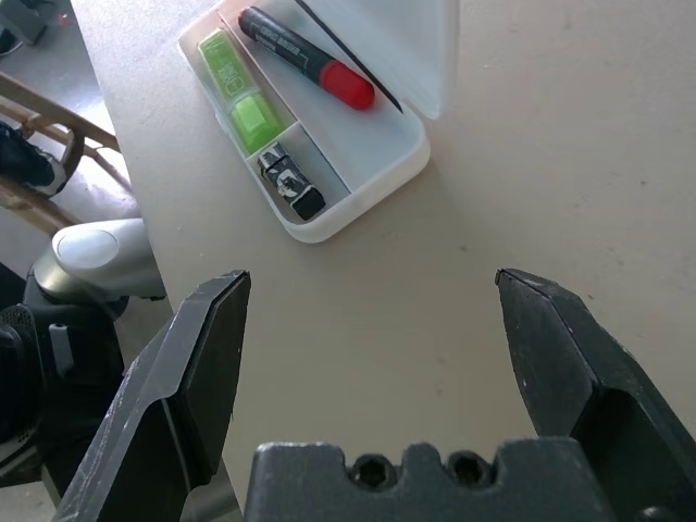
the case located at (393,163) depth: 0.191 m.
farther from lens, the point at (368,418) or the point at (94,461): The point at (368,418).
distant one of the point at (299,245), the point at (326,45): The point at (326,45).
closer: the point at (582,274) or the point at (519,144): The point at (582,274).
